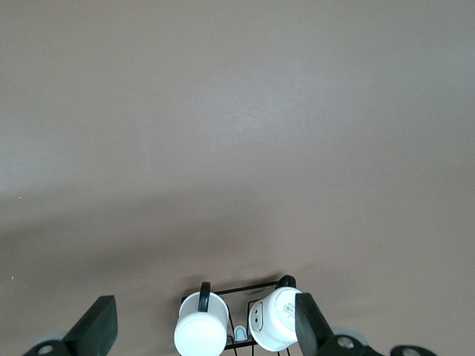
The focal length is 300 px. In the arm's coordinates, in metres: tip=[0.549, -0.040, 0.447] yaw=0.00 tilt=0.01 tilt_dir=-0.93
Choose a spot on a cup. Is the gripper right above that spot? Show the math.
Cup: pixel (203, 322)
Spot straight below the gripper: (217, 191)
Gap right in the picture ~ -0.024 m
Gap up in the picture ~ -0.199 m
Picture right, in the arm's axes = (cos(yaw), sin(yaw)) = (cos(0.00), sin(0.00)) = (1.000, 0.000)
Picture up, in the arm's axes = (-sin(yaw), cos(yaw)) = (0.000, 1.000)
Move = gap right * picture right + gap up * picture up = -0.024 * (1.000, 0.000) + (-0.199) * (0.000, 1.000) = (-0.024, -0.199) m
Target = tip + move = (0.549, -0.040) + (-0.024, -0.199) = (0.525, -0.239) m
Length of the move = sqrt((-0.024)**2 + (-0.199)**2) = 0.200 m
Lined up (within 0.02 m)? 0.200 >= 0.02, so no
